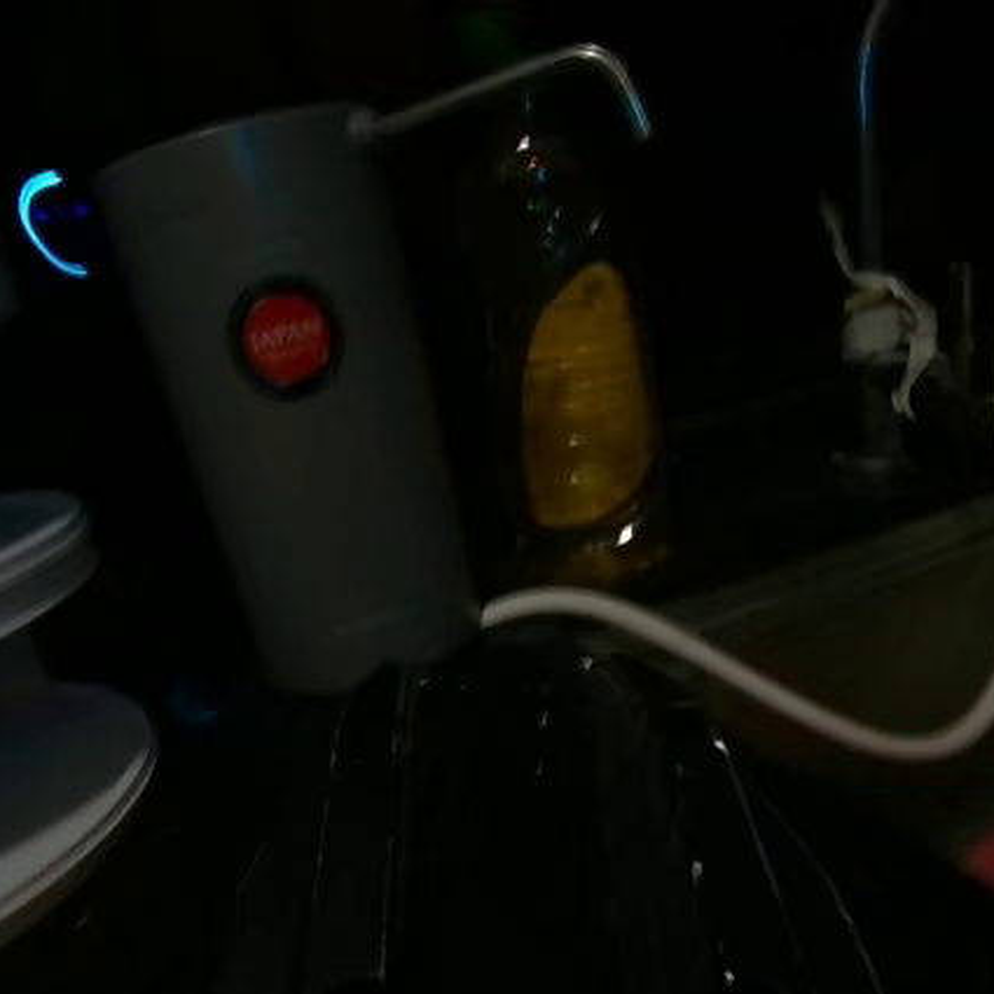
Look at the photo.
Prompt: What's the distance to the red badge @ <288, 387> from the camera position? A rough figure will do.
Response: The camera is 39 centimetres from the red badge @ <288, 387>.

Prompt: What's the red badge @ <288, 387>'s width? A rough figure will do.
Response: Just about 4 centimetres.

